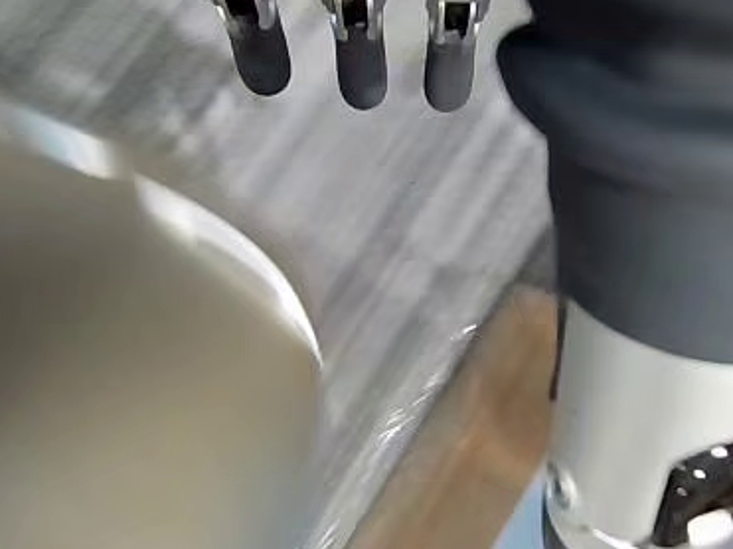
i need the depth for the spot at pixel column 694, row 52
2.1 inches
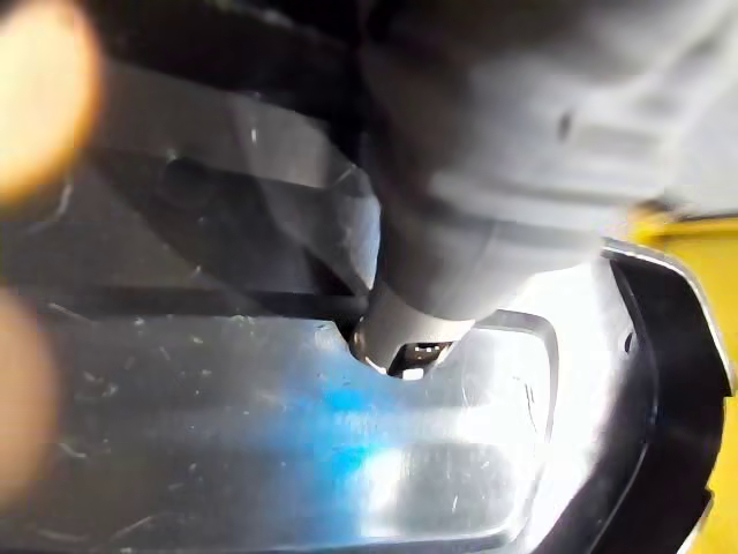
i need the depth for the spot at pixel column 374, row 127
2.6 inches
